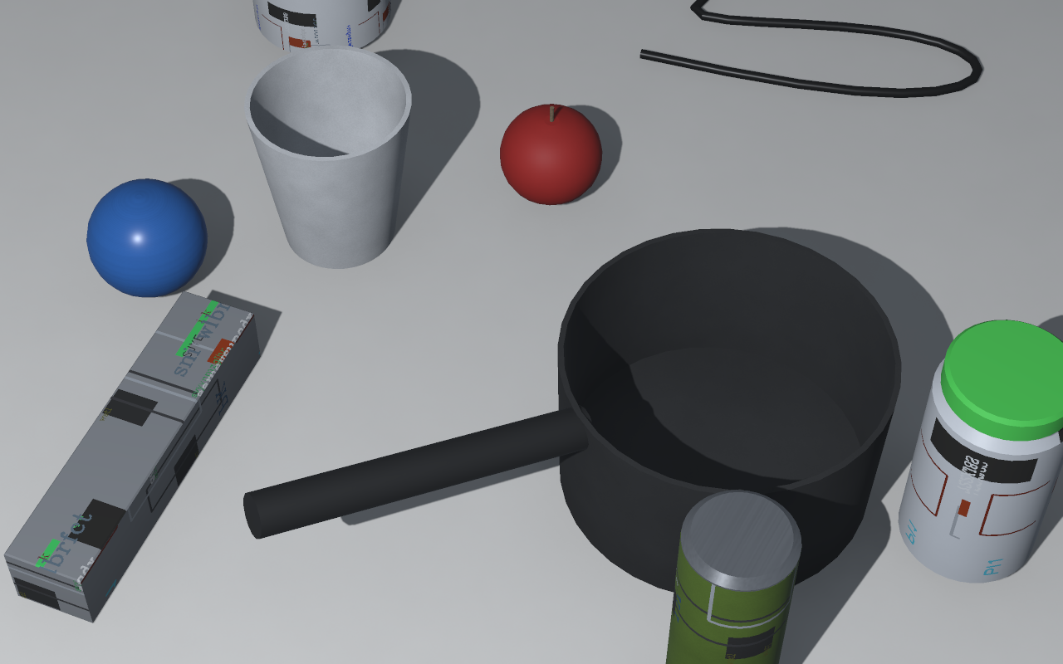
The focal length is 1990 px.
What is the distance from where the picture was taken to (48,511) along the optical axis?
990 millimetres

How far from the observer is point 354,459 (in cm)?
106.0

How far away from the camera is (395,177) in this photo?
1.108 meters

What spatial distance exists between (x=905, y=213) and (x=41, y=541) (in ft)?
1.747

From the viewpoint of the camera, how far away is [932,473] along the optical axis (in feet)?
3.164

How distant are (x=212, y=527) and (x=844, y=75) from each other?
50.0 cm

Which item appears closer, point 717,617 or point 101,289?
point 717,617

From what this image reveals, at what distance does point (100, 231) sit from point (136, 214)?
2.4 cm

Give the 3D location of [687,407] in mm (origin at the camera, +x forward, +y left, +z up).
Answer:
(1078, -84, -41)

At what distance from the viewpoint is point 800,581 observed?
1011 millimetres

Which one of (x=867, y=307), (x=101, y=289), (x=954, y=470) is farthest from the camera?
(x=101, y=289)

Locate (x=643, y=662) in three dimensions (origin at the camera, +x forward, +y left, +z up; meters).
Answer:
(0.981, -0.055, -0.163)

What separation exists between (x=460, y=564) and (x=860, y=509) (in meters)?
0.205

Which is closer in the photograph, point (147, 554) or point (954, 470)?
point (954, 470)

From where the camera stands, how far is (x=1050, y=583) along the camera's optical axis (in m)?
1.013

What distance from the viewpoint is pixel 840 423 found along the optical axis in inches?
42.21

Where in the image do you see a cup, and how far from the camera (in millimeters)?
(332,122), 1150 millimeters

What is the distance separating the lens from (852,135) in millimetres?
1219
